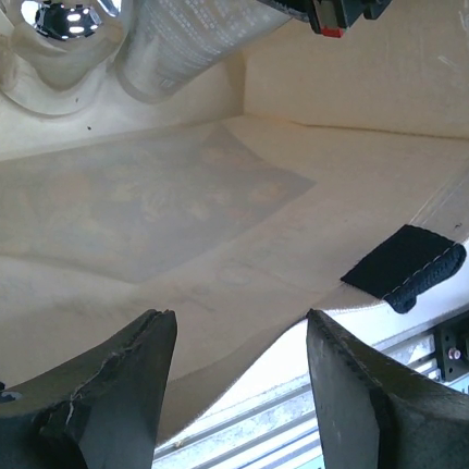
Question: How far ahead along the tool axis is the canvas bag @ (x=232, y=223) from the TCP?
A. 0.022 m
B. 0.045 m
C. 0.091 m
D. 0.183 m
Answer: C. 0.091 m

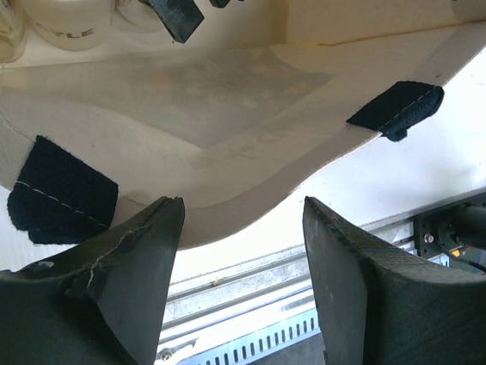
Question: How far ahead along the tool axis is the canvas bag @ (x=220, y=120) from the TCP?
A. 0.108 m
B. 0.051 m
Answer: A. 0.108 m

